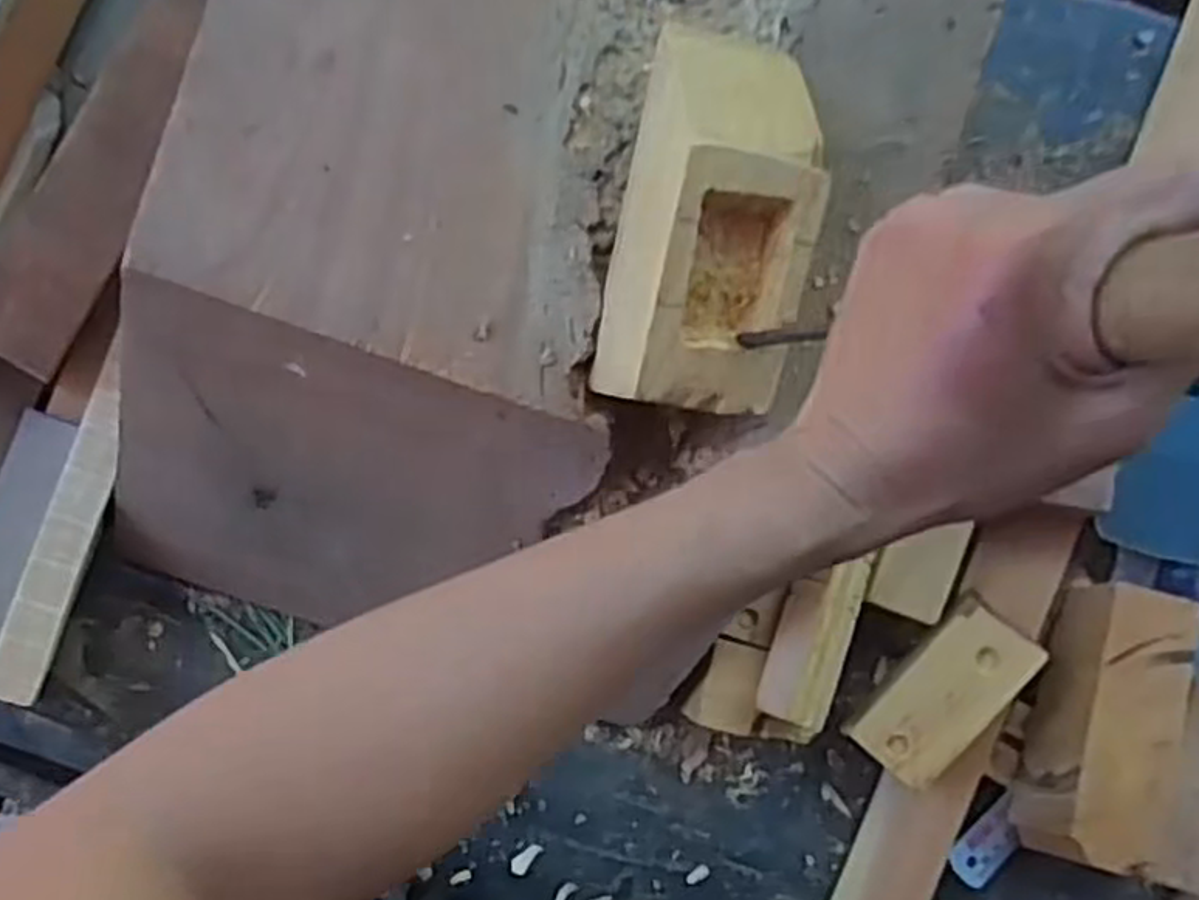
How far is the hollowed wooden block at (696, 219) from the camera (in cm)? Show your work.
Opposite edges: (757, 42), (676, 409)
Real span ≈ 15.1 cm
Span in pixels = √((757 − 676)² + (409 − 42)²) = 376 px
Focal length ≈ 1040 px
Distance = focal length × real span ÷ span in pixels = 1040 × 15.1 ÷ 376 = 41.8 cm
